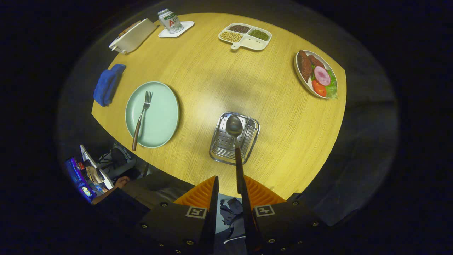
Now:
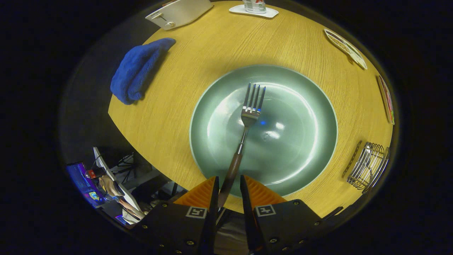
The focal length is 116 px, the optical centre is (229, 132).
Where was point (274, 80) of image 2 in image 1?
[153, 87]
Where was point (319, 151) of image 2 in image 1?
[174, 118]
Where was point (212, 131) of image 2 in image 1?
[134, 114]
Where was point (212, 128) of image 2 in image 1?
[133, 113]
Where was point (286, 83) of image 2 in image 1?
[158, 87]
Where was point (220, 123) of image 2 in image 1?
[136, 110]
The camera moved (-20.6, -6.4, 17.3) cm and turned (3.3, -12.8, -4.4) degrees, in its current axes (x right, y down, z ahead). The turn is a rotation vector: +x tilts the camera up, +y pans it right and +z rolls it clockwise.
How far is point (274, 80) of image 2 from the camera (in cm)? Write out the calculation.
In image 1: (153, 87)
Lens distortion: too large to triangulate
Depth by eye ≈ 13.6 cm
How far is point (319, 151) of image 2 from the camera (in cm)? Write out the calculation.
In image 1: (174, 118)
Lens distortion: too large to triangulate
Depth by eye ≈ 13.1 cm
